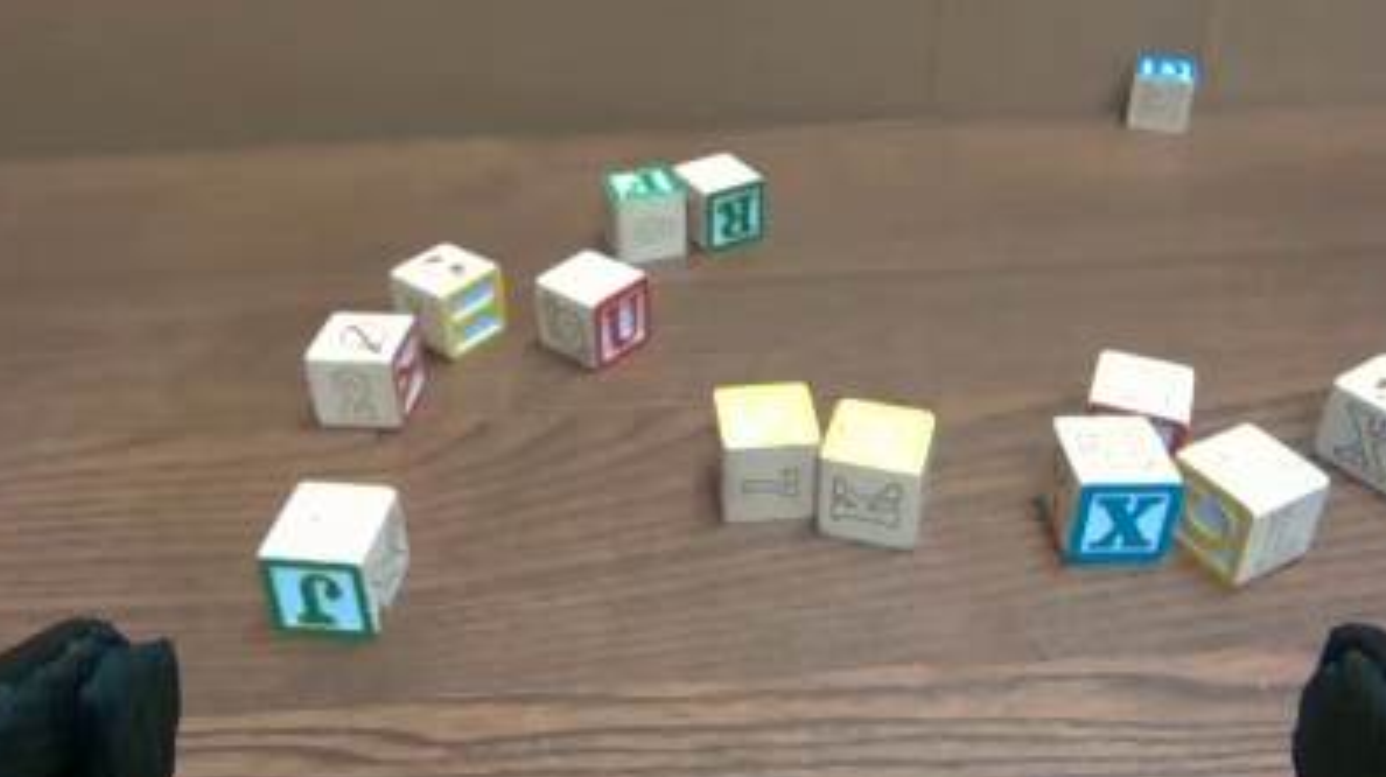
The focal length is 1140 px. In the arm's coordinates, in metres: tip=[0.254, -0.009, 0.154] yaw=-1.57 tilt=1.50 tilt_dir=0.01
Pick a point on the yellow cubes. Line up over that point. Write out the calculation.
Yellow cubes: pixel (876, 474)
Spot straight below the gripper: below the picture
Error right in the picture ≈ 0.051 m
Error up in the picture ≈ 0.193 m
Picture right, in the arm's axes = (cos(yaw), sin(yaw)) = (cos(-1.57), sin(-1.57)) = (0.001, -1.000)
Picture up, in the arm's axes = (-sin(yaw), cos(yaw)) = (1.000, 0.001)
Move = error right * picture right + error up * picture up = 0.051 * (0.001, -1.000) + 0.193 * (1.000, 0.001) = (0.193, -0.051) m
Goal = tip + move = (0.254, -0.009) + (0.193, -0.051) = (0.447, -0.060) m
Distance to move = sqrt(0.193^2 + (-0.051)^2) = 0.200 m
Lined up to begin with (within 0.02 m)? 0.200 >= 0.02, so no
